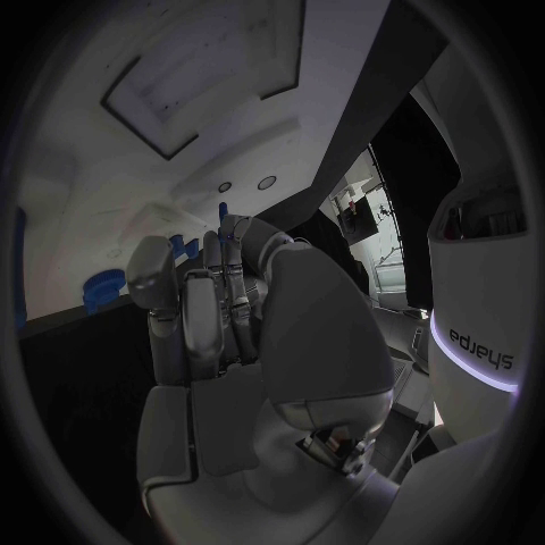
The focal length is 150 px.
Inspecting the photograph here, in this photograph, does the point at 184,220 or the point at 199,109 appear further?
the point at 184,220

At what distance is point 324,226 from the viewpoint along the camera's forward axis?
141.4 centimetres

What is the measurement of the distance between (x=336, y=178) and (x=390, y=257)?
4.030 m

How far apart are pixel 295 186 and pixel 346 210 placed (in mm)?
1653

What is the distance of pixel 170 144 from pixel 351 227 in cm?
186.0

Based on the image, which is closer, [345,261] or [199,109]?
[199,109]

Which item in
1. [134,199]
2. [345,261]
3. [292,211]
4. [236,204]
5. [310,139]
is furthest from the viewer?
[345,261]

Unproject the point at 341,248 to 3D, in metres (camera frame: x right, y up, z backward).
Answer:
(0.762, 0.204, -1.491)

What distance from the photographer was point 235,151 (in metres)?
0.094

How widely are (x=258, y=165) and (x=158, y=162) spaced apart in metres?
0.079

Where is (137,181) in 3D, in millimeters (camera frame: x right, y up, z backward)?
(-81, 46, -69)

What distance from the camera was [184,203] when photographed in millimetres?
117

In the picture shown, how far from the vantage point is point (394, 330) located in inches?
14.32

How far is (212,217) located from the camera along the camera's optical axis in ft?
0.561

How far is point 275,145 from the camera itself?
0.106 metres

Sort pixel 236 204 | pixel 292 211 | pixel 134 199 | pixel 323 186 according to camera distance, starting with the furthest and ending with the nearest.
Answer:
1. pixel 292 211
2. pixel 323 186
3. pixel 236 204
4. pixel 134 199

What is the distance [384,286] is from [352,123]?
4700 mm

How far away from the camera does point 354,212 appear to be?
1.503m

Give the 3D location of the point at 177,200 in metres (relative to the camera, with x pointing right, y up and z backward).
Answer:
(-0.075, 0.048, -0.109)

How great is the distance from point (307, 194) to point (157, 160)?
28.0 cm

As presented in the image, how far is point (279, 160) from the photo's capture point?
128 millimetres

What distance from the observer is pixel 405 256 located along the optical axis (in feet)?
2.945

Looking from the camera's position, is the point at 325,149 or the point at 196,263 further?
the point at 196,263
